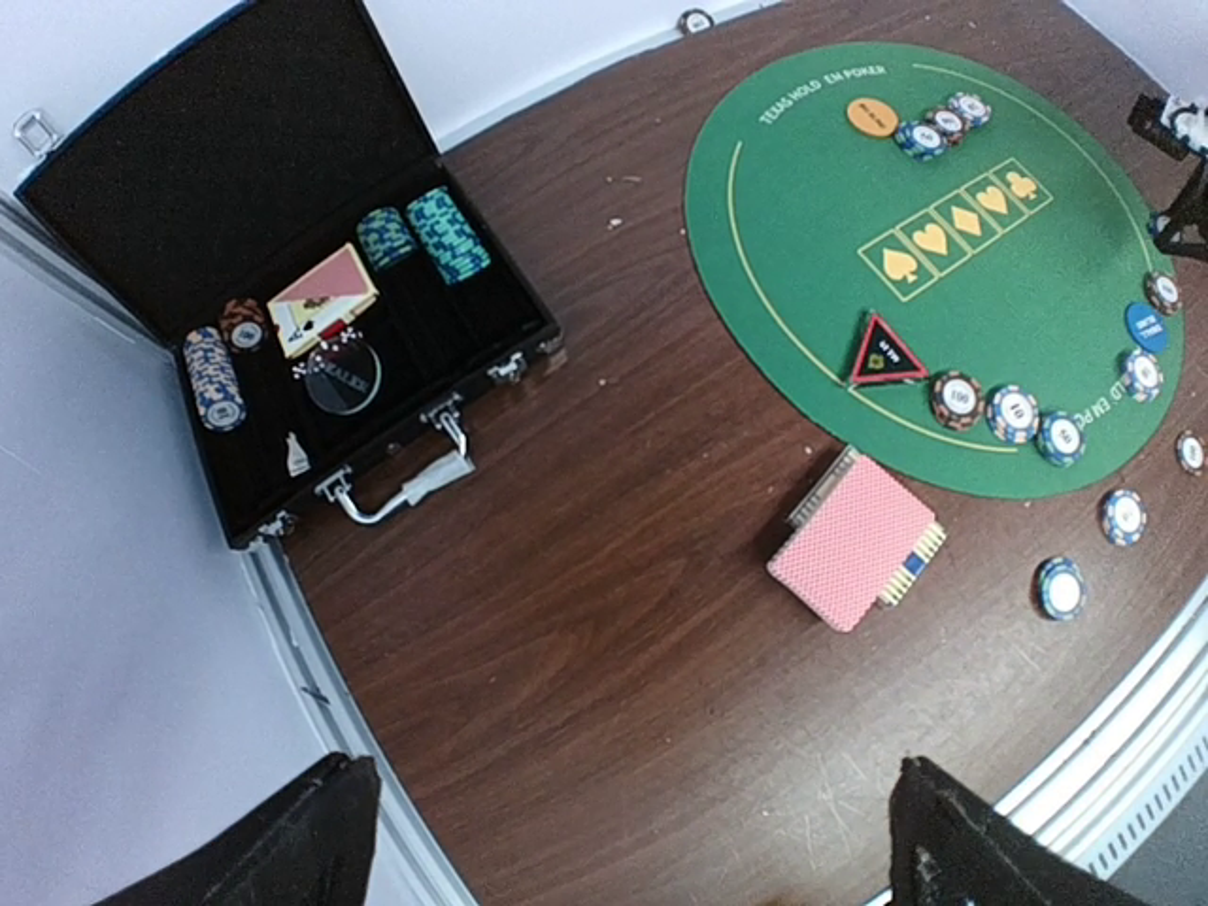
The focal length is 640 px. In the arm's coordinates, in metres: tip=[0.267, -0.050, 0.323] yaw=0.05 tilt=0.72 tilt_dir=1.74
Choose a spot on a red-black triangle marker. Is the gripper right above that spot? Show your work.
Red-black triangle marker: at (888, 359)
Going straight down, the gripper lands at: (677, 691)
Offset right in the image ≈ 0.156 m
Offset up in the image ≈ 0.222 m
Image right, in the arm's axes = (cos(yaw), sin(yaw)) = (cos(0.05), sin(0.05)) = (0.999, 0.050)
Image up, in the arm's axes = (-sin(yaw), cos(yaw)) = (-0.050, 0.999)
Move = offset right × image right + offset up × image up = 0.156 × (0.999, 0.050) + 0.222 × (-0.050, 0.999) = (0.145, 0.230) m
Target = tip + move = (0.267, -0.050) + (0.145, 0.230) = (0.412, 0.180) m
Length of the move = √(0.145² + 0.230²) = 0.272 m
Lined up (within 0.02 m)? 0.272 ≥ 0.02, so no
